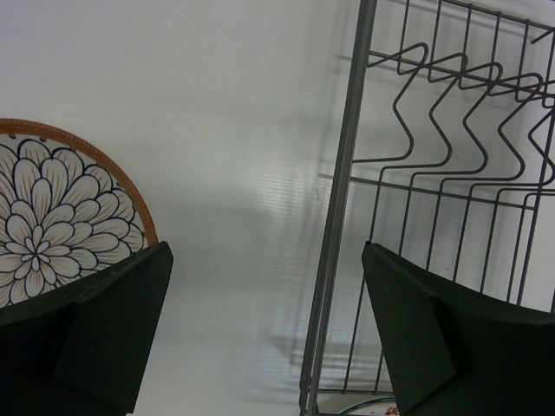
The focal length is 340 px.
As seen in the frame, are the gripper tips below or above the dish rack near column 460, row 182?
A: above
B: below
B

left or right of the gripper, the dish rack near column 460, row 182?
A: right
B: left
A

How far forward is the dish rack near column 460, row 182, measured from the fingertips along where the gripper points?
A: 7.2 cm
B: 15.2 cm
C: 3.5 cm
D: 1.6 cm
B

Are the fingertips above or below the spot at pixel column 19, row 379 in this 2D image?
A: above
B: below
A

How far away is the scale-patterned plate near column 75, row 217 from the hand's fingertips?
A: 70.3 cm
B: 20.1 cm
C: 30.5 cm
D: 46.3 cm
B

